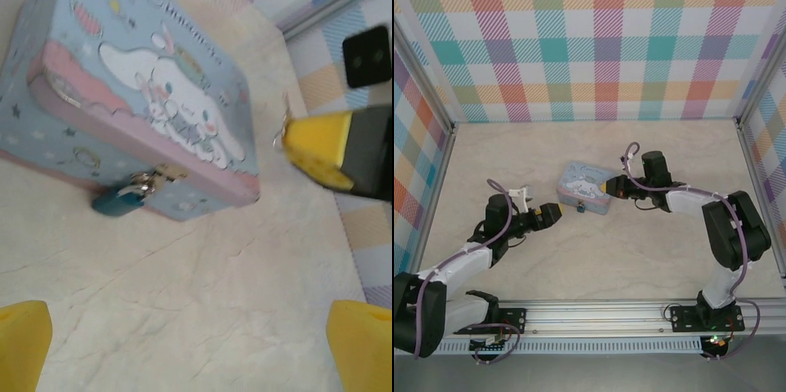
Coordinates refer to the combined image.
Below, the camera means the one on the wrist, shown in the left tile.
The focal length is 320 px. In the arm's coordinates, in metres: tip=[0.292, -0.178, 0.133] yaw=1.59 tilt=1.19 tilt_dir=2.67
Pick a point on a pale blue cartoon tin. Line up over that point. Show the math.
Pale blue cartoon tin: pixel (135, 107)
Going straight down, the gripper lands at: (14, 342)
Gap right in the image ≈ -0.001 m
Gap up in the image ≈ 0.104 m
Image right, in the arm's axes = (cos(yaw), sin(yaw)) = (cos(1.59), sin(1.59)) = (-0.019, 1.000)
Image up, in the arm's axes = (-sin(yaw), cos(yaw)) = (-1.000, -0.019)
Move = gap right * image right + gap up * image up = -0.001 * (-0.019, 1.000) + 0.104 * (-1.000, -0.019) = (-0.104, -0.003) m
New position = tip + move = (0.292, -0.178) + (-0.104, -0.003) = (0.188, -0.181) m
Length of the move = sqrt((-0.104)^2 + (-0.003)^2) = 0.104 m
Lined up already (within 0.02 m)? 0.104 >= 0.02, so no
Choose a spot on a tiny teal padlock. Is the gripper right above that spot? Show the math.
Tiny teal padlock: pixel (119, 202)
Going straight down, the gripper lands at: (14, 342)
Gap right in the image ≈ 0.034 m
Gap up in the image ≈ 0.082 m
Image right, in the arm's axes = (cos(yaw), sin(yaw)) = (cos(1.59), sin(1.59)) = (-0.019, 1.000)
Image up, in the arm's axes = (-sin(yaw), cos(yaw)) = (-1.000, -0.019)
Move = gap right * image right + gap up * image up = 0.034 * (-0.019, 1.000) + 0.082 * (-1.000, -0.019) = (-0.083, 0.032) m
New position = tip + move = (0.292, -0.178) + (-0.083, 0.032) = (0.209, -0.146) m
Length of the move = sqrt((-0.083)^2 + 0.032^2) = 0.089 m
Lined up (within 0.02 m)? 0.089 >= 0.02, so no
